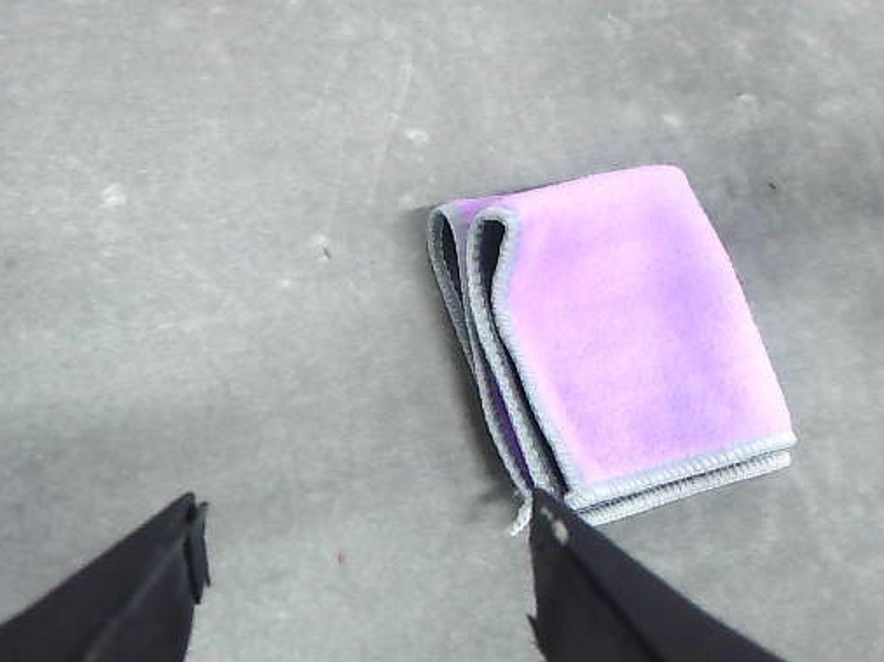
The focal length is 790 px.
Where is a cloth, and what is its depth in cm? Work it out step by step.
Position in the image: (600, 311)
Endpoints: (556, 186), (667, 501)
Size in pixels = √((667 − 556)² + (501 − 186)²) = 334 px
True size ≈ 12.9 cm
Depth = focal length × true size / size in pixels = 790 × 12.9 / 334 = 30.5 cm
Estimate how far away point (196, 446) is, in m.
0.267
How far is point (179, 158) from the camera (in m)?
0.304
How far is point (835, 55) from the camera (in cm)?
42.1
